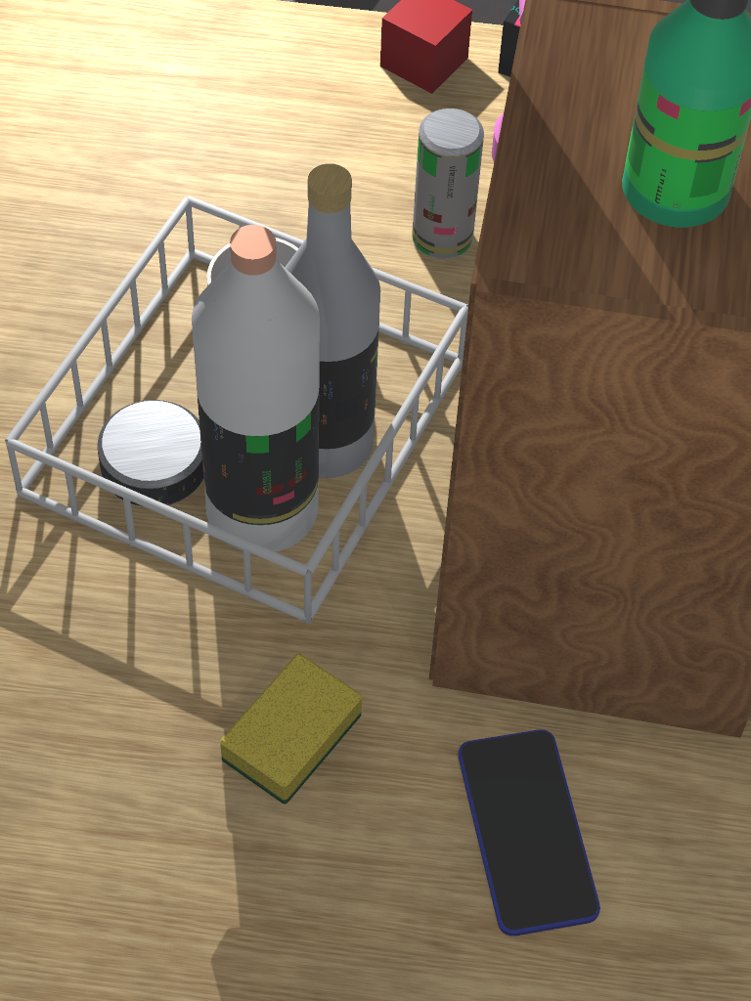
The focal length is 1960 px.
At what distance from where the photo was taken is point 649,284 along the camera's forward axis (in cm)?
108.4

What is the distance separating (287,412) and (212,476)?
0.368 ft

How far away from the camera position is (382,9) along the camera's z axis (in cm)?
298.3

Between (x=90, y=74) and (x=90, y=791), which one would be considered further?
(x=90, y=74)

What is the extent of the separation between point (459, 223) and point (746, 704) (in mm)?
494

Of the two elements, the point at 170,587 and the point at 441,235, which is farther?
the point at 441,235

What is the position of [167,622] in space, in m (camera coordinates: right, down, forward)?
(-0.157, 0.092, 1.477)

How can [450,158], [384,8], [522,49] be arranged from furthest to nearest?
[384,8]
[450,158]
[522,49]

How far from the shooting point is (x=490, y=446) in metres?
1.194

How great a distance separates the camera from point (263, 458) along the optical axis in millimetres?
1409

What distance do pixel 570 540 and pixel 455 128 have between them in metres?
0.466

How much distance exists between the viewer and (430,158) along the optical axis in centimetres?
158.8

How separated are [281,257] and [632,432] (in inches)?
19.00

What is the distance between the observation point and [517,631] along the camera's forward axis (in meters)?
1.368

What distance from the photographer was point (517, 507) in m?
1.243

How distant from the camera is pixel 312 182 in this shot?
132.5 centimetres

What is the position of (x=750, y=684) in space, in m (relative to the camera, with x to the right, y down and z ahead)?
(0.263, 0.129, 1.372)
